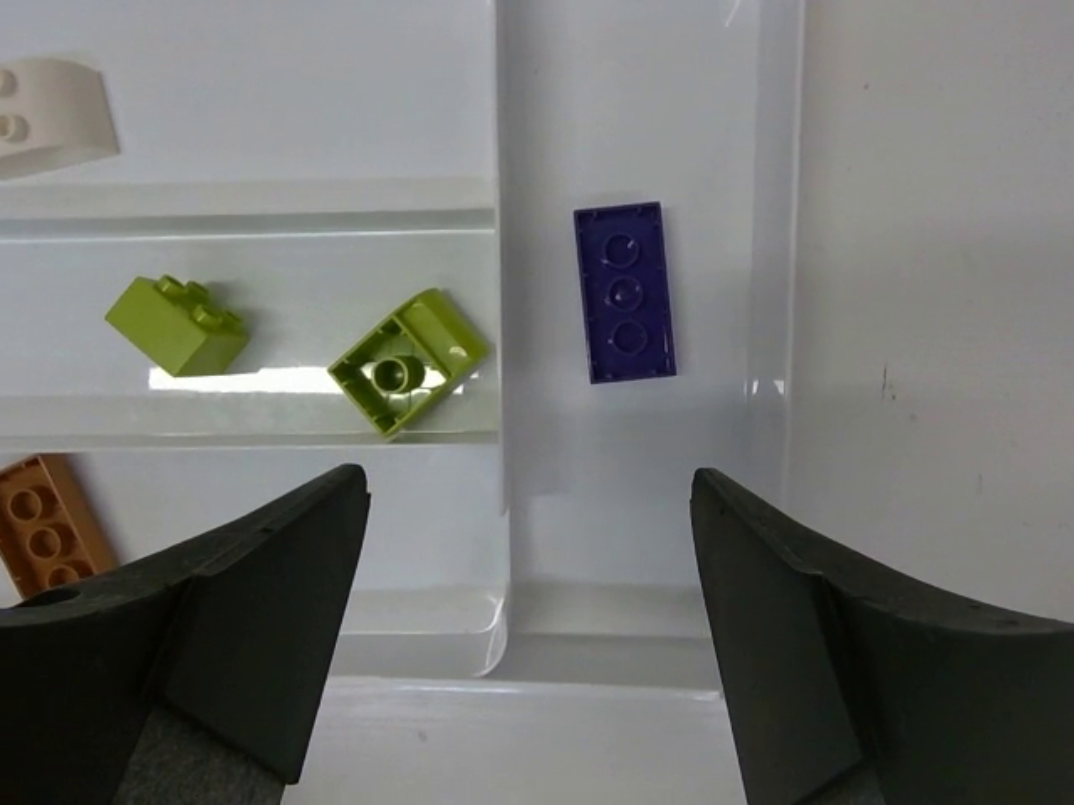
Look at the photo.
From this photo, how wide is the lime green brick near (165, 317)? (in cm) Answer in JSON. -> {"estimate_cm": 4.2}
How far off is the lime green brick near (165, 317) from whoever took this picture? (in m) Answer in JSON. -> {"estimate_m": 0.221}
